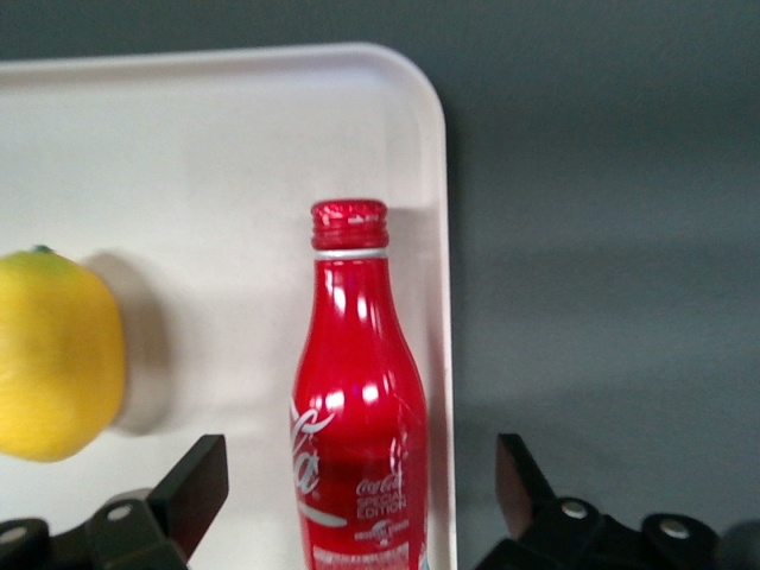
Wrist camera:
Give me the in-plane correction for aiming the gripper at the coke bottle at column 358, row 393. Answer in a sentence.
0 millimetres right and 15 millimetres up should do it.
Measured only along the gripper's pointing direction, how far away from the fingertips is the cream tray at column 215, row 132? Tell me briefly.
Close to 56 millimetres.
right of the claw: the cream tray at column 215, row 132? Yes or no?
No.
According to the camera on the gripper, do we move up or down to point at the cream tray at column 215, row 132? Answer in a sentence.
I'd say up.
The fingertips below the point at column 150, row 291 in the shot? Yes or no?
Yes.
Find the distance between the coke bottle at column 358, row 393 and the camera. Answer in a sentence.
That's 160 millimetres.
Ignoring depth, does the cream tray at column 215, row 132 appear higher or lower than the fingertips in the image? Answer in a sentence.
The cream tray at column 215, row 132 is higher in the image.
